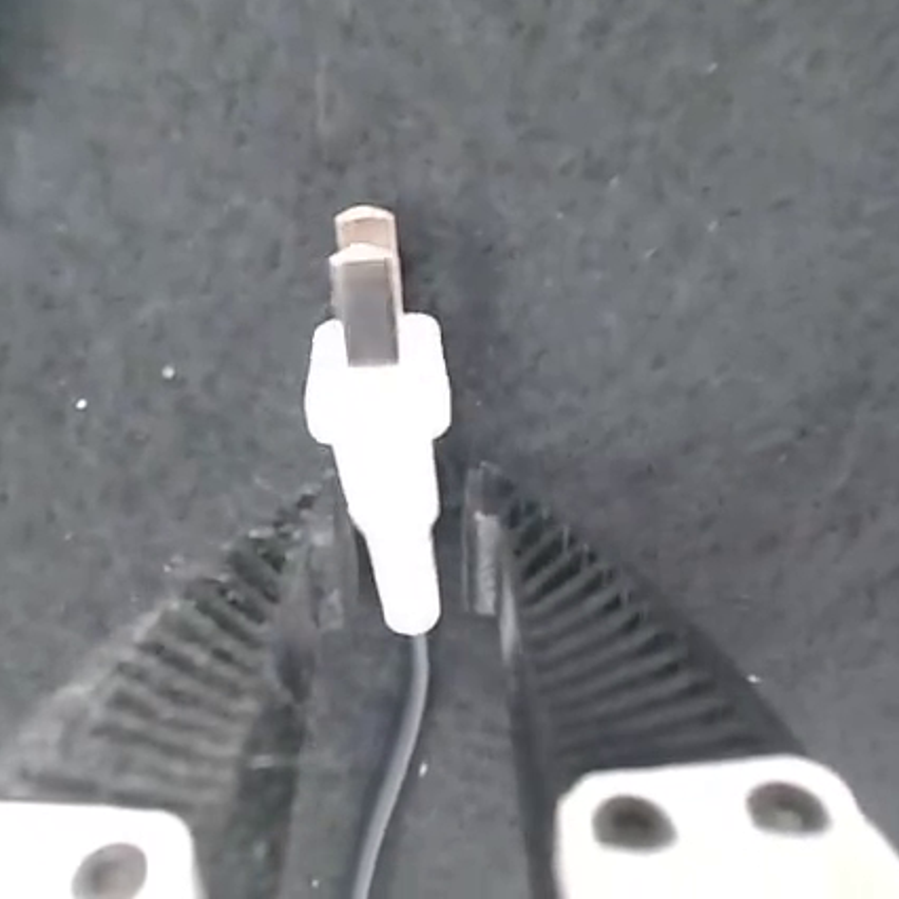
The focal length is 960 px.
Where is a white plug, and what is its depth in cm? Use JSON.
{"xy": [378, 391], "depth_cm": 9.9}
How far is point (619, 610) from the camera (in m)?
0.099
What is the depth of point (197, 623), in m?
0.098
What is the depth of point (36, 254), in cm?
11.1
